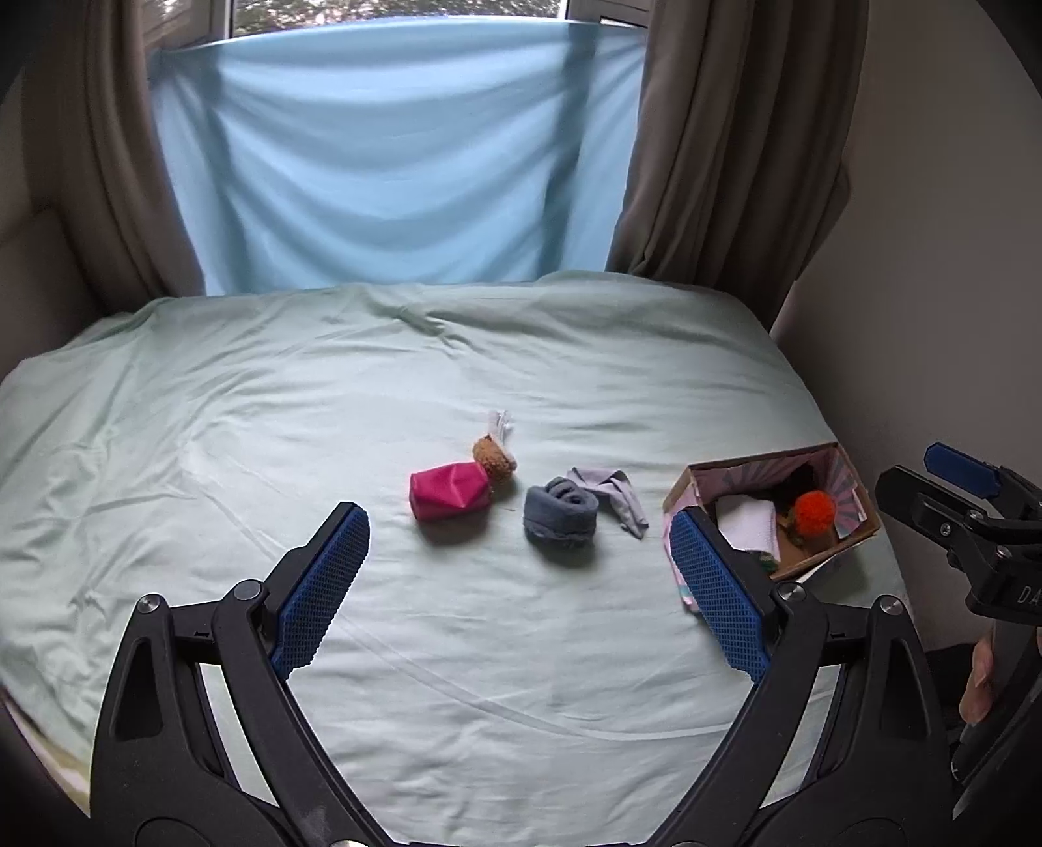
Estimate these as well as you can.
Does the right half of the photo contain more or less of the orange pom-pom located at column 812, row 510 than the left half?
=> more
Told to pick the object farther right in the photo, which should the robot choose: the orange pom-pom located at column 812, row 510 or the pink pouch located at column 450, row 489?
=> the orange pom-pom
